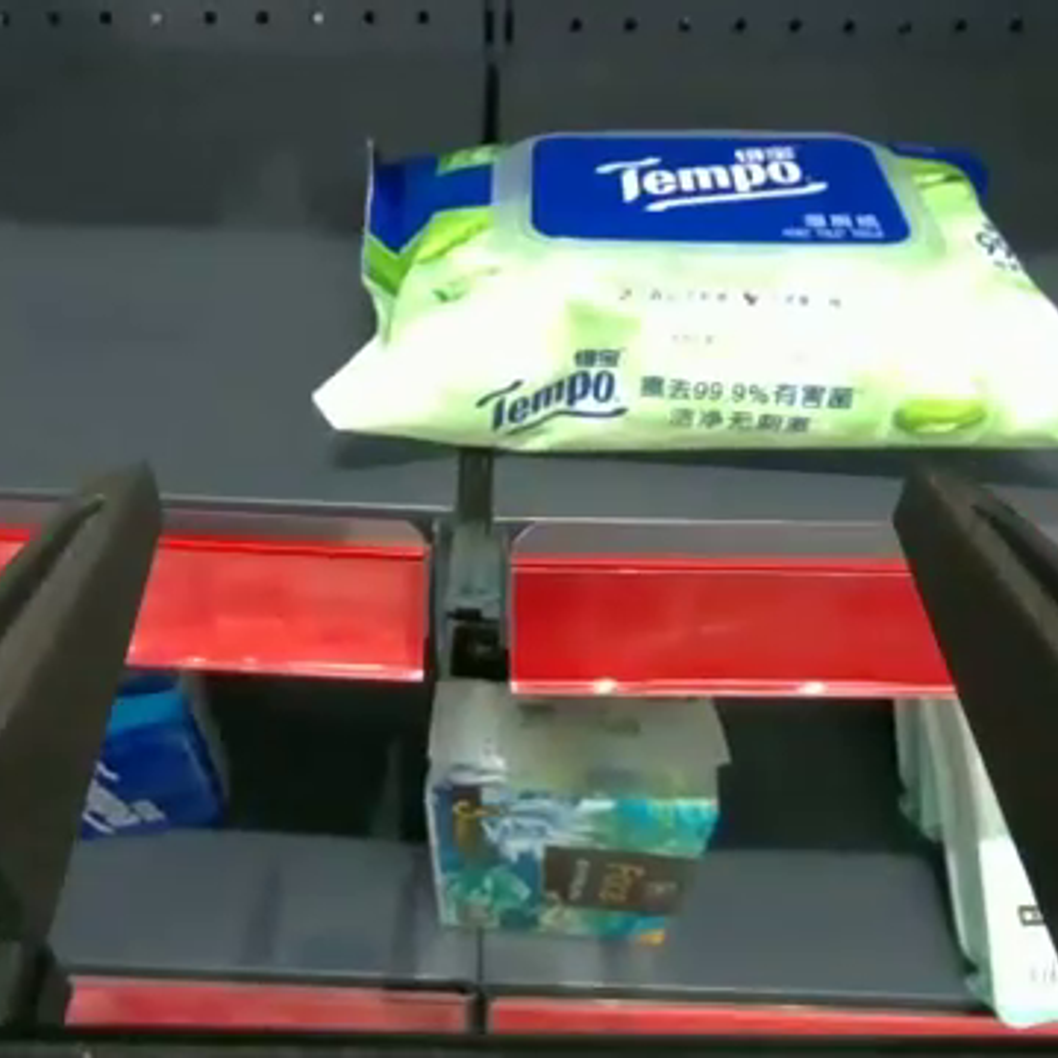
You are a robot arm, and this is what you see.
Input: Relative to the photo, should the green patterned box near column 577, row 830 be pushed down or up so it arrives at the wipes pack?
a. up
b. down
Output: a
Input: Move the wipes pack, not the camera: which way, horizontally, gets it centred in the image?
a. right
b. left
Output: b
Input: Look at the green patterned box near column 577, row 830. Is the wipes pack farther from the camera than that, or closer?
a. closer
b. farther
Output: a
